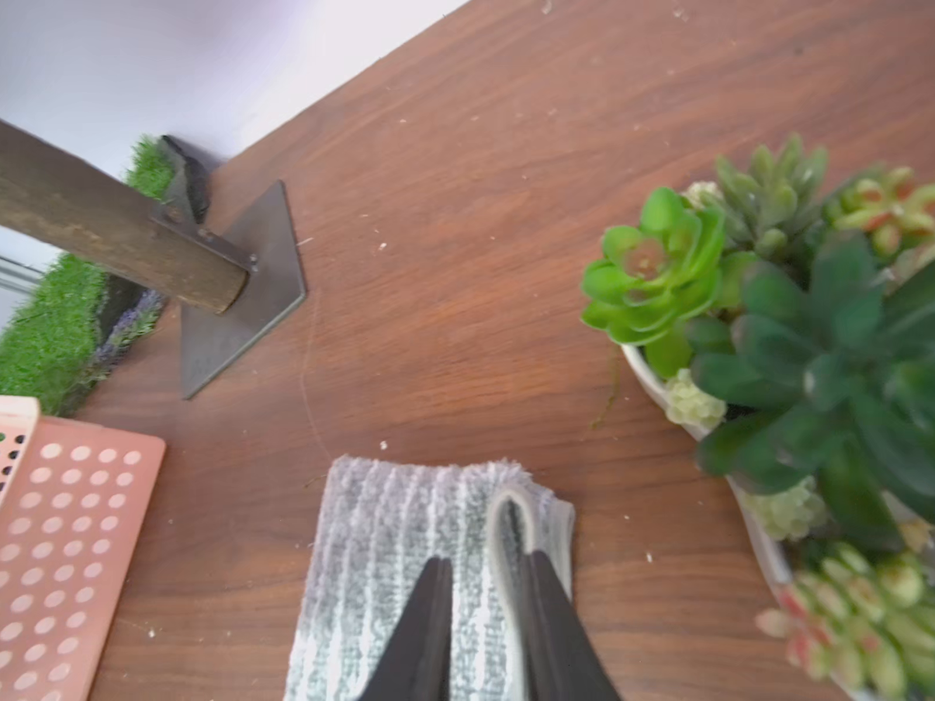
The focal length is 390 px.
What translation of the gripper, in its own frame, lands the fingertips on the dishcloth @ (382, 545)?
3.8 centimetres left, 5.7 centimetres down and 5.3 centimetres forward
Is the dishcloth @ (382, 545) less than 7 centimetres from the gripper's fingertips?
No
